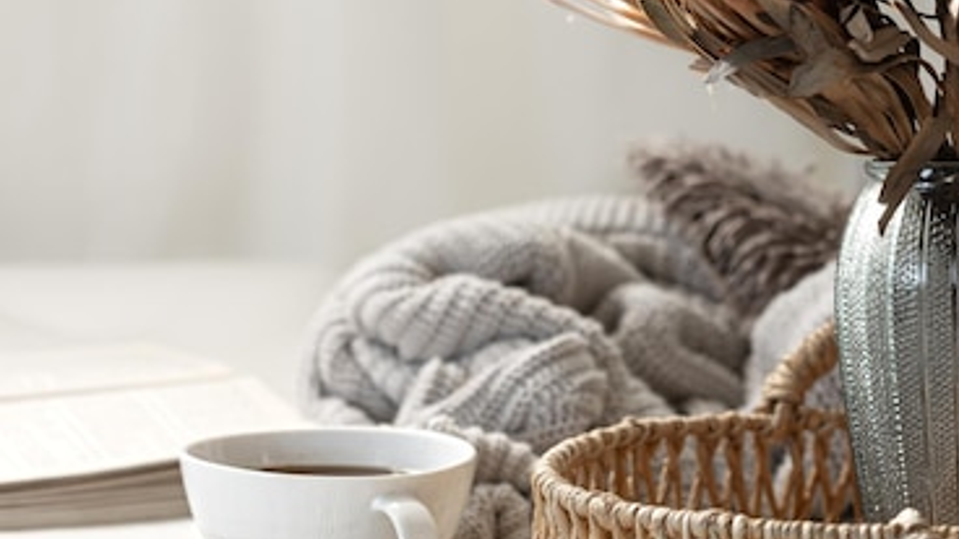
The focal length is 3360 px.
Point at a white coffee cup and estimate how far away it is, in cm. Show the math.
Position in the image: (329, 511)
Opposite edges: (188, 503), (457, 514)
Size in pixels = sqrt((457 - 188)^2 + (514 - 503)^2) = 269 px
Physical size ≈ 11.3 cm
Distance = focal length * physical size / size in pixels = 3360 * 11.3 / 269 = 141.1 cm
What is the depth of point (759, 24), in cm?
133.0
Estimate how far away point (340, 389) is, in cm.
167.7
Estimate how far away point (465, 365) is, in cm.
162.6
